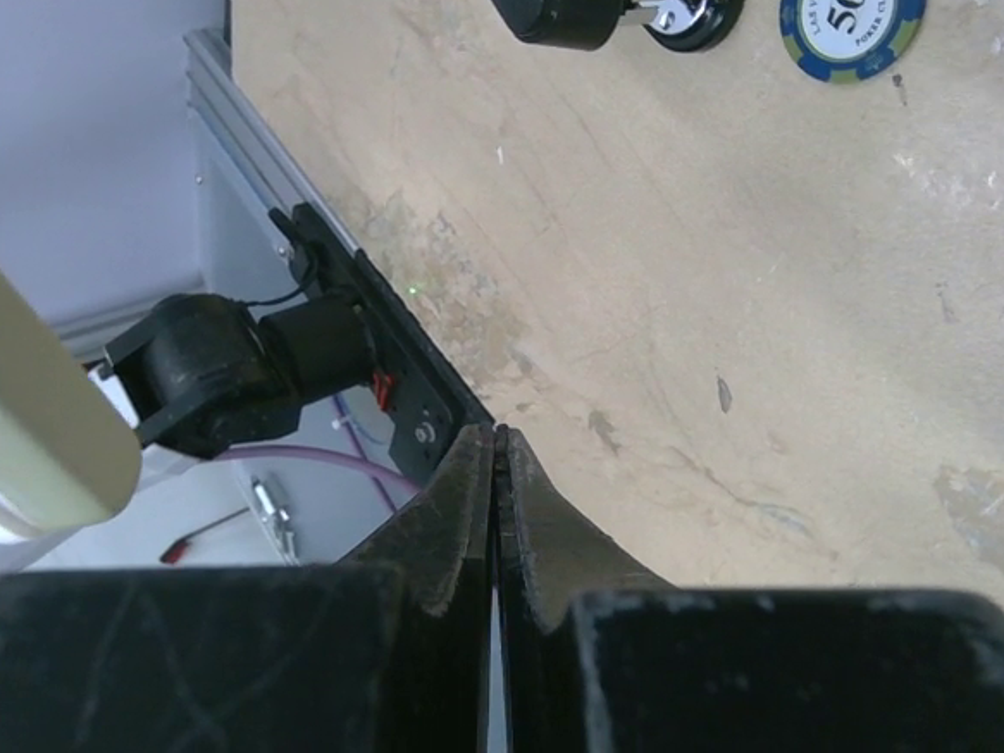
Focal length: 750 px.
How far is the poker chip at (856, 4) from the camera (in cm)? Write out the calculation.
True size ≈ 3.9 cm
Endpoints: (780, 4), (925, 4)
Size in pixels = 925 − 780 = 145 px
Depth = focal length × true size / size in pixels = 750 × 3.9 / 145 = 20.2 cm
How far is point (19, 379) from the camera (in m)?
0.166
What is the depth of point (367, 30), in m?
0.392
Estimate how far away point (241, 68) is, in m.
0.539
